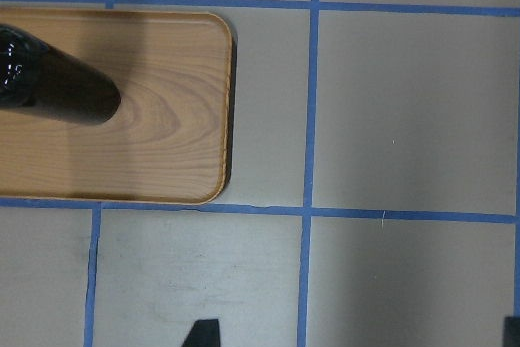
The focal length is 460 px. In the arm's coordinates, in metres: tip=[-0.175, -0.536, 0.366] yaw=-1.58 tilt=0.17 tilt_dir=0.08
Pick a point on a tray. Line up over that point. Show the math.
Tray: at (160, 151)
Spot straight below the gripper: (339, 233)
Error right in the picture ≈ -0.205 m
Error up in the picture ≈ 0.096 m
Picture right, in the arm's axes = (cos(yaw), sin(yaw)) = (cos(-1.58), sin(-1.58)) = (-0.009, -1.000)
Picture up, in the arm's axes = (-sin(yaw), cos(yaw)) = (1.000, -0.009)
Move = error right × picture right + error up × picture up = -0.205 × (-0.009, -1.000) + 0.096 × (1.000, -0.009) = (0.098, 0.204) m
Target = tip + move = (-0.175, -0.536) + (0.098, 0.204) = (-0.077, -0.332) m
Length of the move = √(0.098² + 0.204²) = 0.226 m
Already lined up (within 0.02 m)? 0.226 ≥ 0.02, so no
